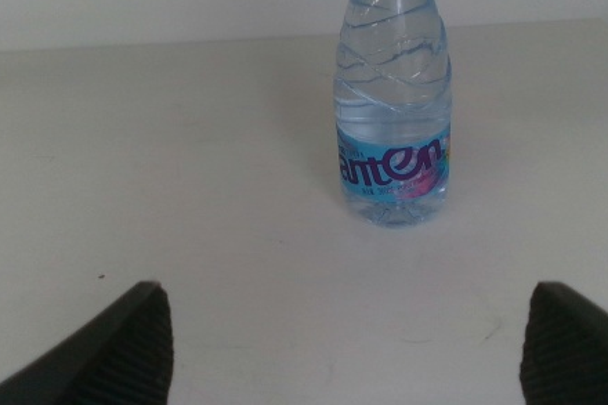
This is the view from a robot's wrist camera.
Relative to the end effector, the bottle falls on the right.
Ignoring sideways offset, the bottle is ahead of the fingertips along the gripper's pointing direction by 20 cm.
